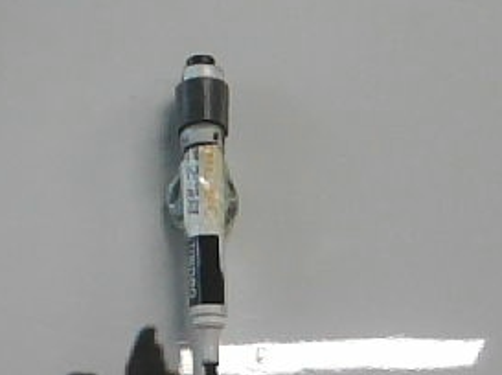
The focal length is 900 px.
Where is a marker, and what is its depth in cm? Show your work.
Position in the image: (205, 203)
Edge pixels: (203, 56), (203, 368)
Apparent size = 368 - 56 = 312 px
True size ≈ 12.4 cm
Distance = focal length * true size / apparent size = 900 * 12.4 / 312 = 35.8 cm
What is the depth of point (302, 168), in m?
0.38
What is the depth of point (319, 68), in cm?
39.0
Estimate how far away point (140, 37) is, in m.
0.39
